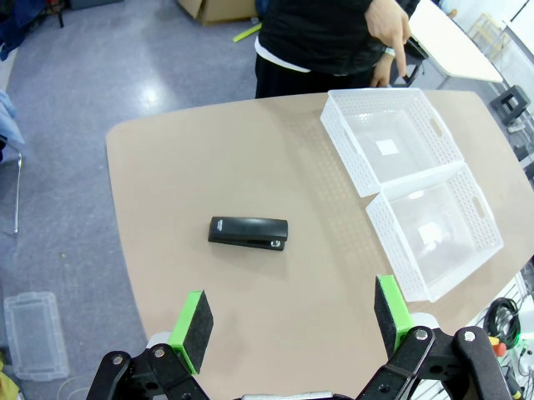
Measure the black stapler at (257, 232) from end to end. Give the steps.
Physical span ≈ 11.3 cm
Edge pixels: (209, 227), (287, 236)
Span in pixels = √((287 − 209)² + (236 − 227)²) = 79 px
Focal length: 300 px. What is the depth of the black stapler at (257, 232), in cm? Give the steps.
Distance = focal length × physical span ÷ span in pixels = 300 × 11.3 ÷ 79 = 42.9 cm
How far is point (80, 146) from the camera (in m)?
1.400
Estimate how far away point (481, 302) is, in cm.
53.8
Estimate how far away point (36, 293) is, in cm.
105.4
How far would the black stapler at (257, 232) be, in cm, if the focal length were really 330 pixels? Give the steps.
Distance = focal length × physical span ÷ span in pixels = 330 × 11.3 ÷ 79 = 47.2 cm
